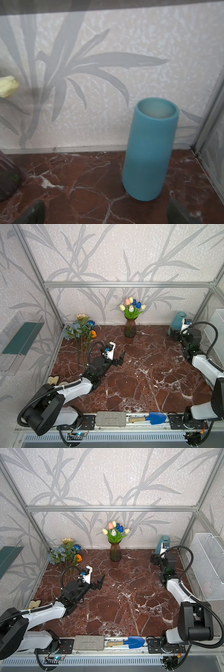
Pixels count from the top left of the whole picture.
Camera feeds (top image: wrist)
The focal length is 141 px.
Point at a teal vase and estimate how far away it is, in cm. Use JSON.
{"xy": [150, 149], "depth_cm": 24.6}
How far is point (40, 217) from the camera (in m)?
0.088
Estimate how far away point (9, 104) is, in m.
0.415
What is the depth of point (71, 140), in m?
0.490
